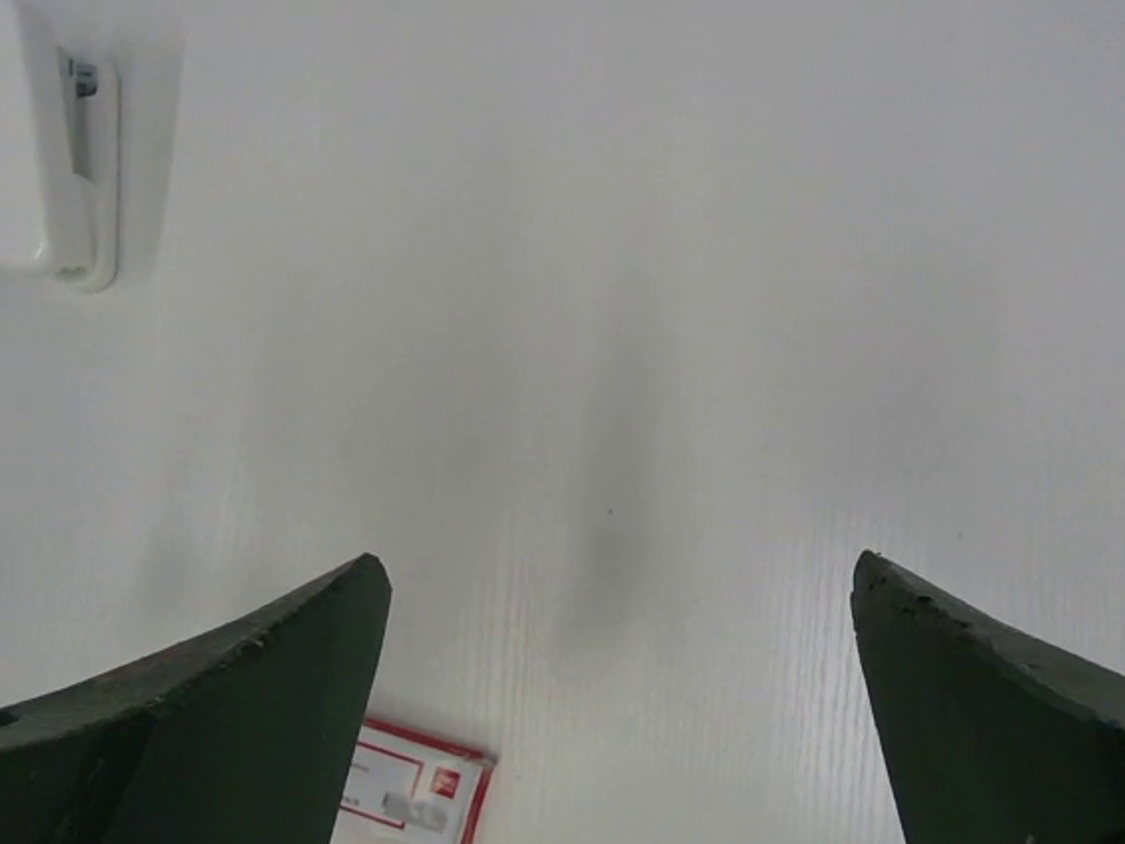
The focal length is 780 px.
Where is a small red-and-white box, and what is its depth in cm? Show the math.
Position in the image: (413, 785)
Edge pixels: (400, 840), (431, 737)
Size in pixels = sqrt((431 - 400)^2 + (840 - 737)^2) = 108 px
Real size ≈ 4.2 cm
Depth = focal length * real size / size in pixels = 780 * 4.2 / 108 = 30.3 cm
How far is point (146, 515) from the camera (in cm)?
32.7
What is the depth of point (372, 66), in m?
0.34
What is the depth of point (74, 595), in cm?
32.5
